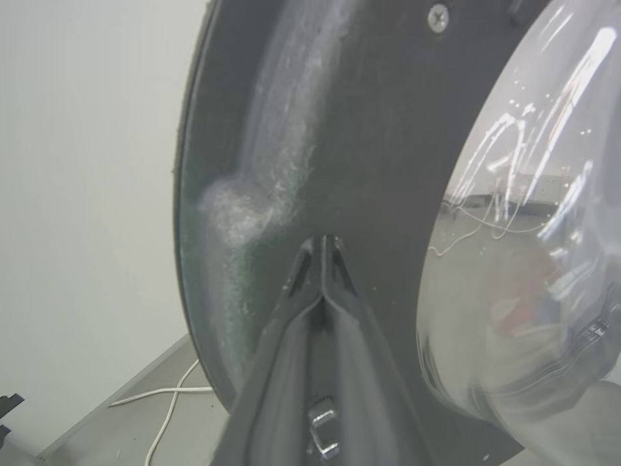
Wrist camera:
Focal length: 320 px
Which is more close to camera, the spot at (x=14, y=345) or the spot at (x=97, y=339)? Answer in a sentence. The nearer one is the spot at (x=14, y=345).
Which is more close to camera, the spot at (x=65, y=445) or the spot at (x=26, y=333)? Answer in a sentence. The nearer one is the spot at (x=26, y=333).
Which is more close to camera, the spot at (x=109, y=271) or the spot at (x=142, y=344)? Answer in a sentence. The nearer one is the spot at (x=109, y=271).
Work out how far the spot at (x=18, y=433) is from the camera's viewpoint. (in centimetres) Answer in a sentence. It's about 64.1 centimeters away.
